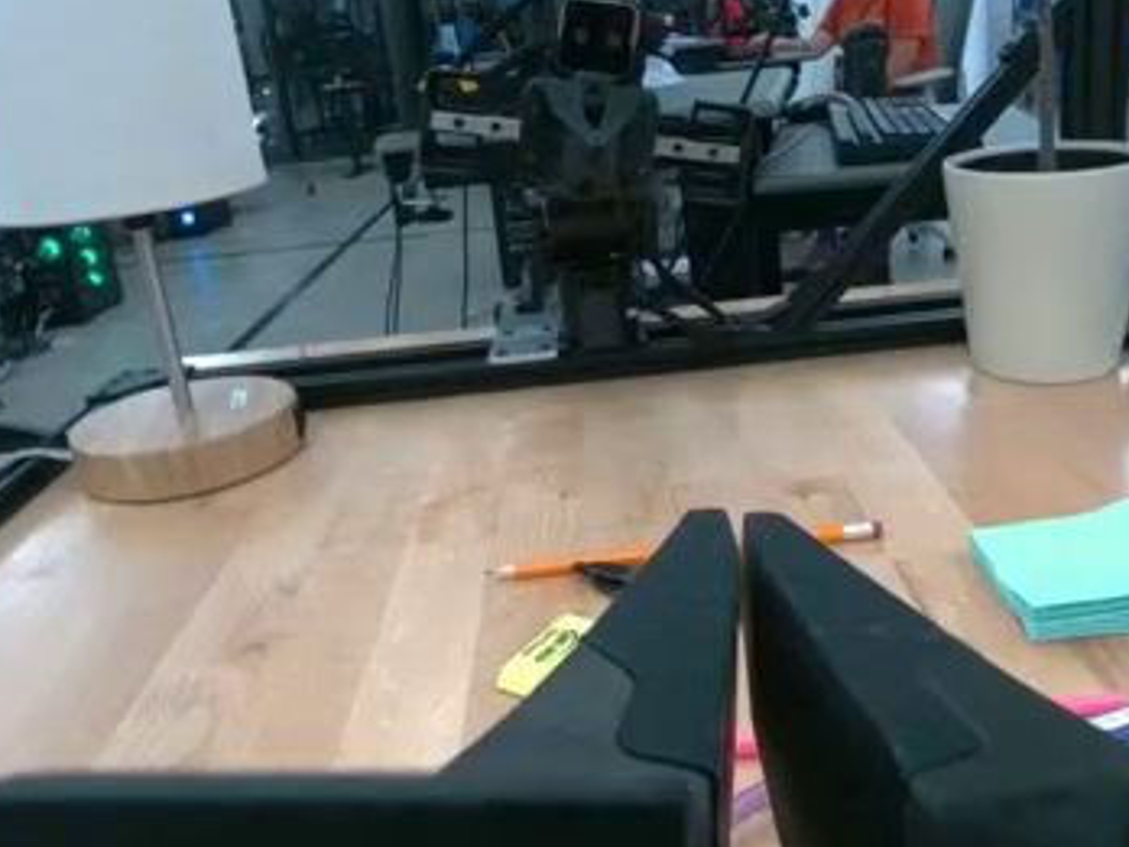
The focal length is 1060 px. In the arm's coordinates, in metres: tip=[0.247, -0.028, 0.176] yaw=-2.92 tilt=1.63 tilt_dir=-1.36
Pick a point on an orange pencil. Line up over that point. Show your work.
Orange pencil: at (523, 569)
Going straight down, the gripper lands: below the picture
Error right in the picture ≈ -0.084 m
Error up in the picture ≈ 0.352 m
Picture right, in the arm's axes = (cos(yaw), sin(yaw)) = (cos(-2.92), sin(-2.92)) = (-0.976, -0.220)
Picture up, in the arm's axes = (-sin(yaw), cos(yaw)) = (0.220, -0.976)
Move = error right × picture right + error up × picture up = -0.084 × (-0.976, -0.220) + 0.352 × (0.220, -0.976) = (0.159, -0.325) m
Goal = tip + move = (0.247, -0.028) + (0.159, -0.325) = (0.406, -0.353) m
Distance to move = √(0.159² + (-0.325)²) = 0.362 m
Lined up before the move (within 0.02 m)? 0.362 ≥ 0.02, so no
